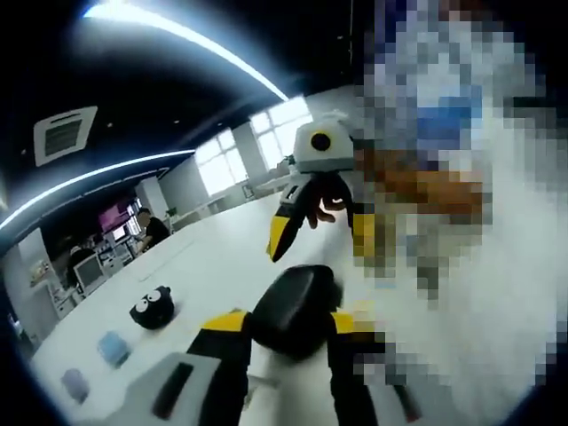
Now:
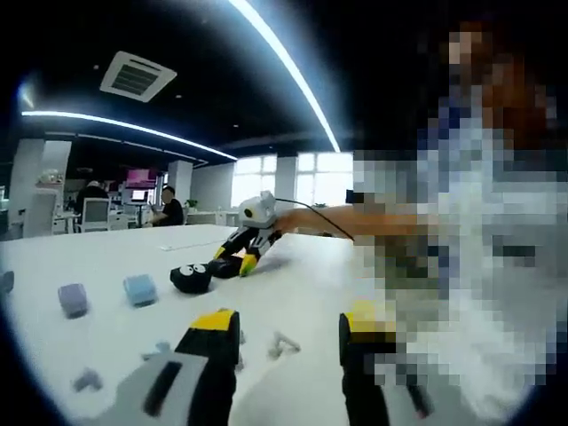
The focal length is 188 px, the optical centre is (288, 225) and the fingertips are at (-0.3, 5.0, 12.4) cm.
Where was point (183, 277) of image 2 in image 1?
[141, 314]
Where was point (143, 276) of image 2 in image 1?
[108, 335]
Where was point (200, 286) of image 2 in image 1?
[163, 314]
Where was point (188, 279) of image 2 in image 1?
[146, 314]
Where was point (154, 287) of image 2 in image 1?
[122, 340]
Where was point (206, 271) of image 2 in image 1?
[162, 296]
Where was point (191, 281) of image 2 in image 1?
[150, 316]
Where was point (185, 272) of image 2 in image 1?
[140, 308]
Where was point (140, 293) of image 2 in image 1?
[114, 352]
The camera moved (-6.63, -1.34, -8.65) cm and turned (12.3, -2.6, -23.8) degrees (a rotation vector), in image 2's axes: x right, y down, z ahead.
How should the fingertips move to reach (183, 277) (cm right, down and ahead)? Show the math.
In image 1: (141, 314)
Lens distortion: too large to triangulate
Depth ≈ 24.4 cm
Right of the camera ≈ -15.9 cm
Down from the camera ≈ 7.8 cm
From the fingertips = (right, down, depth) − fingertips = (-15.9, 7.8, 24.4) − (-0.3, 5.0, 12.4) = (-15.6, 2.8, 12.0) cm
Is that point where the fingertips would close? no
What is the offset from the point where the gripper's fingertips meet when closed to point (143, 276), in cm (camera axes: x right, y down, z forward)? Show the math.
In image 1: (108, 335)
Lens distortion: too large to triangulate
Depth ≈ 20.7 cm
Right of the camera ≈ -21.3 cm
Down from the camera ≈ 7.5 cm
From the fingertips = (right, down, depth) − fingertips = (-21.3, 7.5, 20.7) − (-0.3, 5.0, 12.4) = (-21.0, 2.5, 8.3) cm
Is that point where the fingertips would close? no
